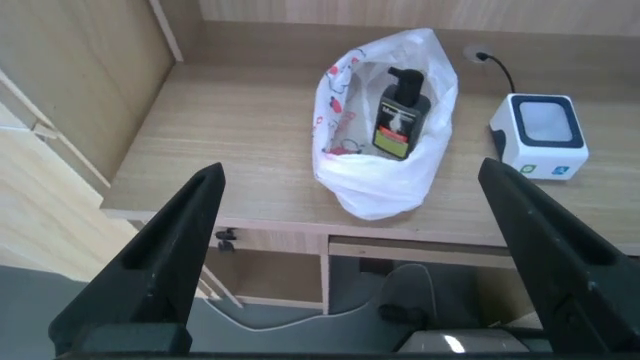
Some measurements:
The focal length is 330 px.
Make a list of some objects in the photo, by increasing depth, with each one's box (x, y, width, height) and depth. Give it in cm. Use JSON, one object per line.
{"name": "white plastic bag", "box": [312, 29, 146, 191], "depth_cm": 39.5}
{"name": "white scanner box", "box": [490, 94, 99, 86], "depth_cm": 45.2}

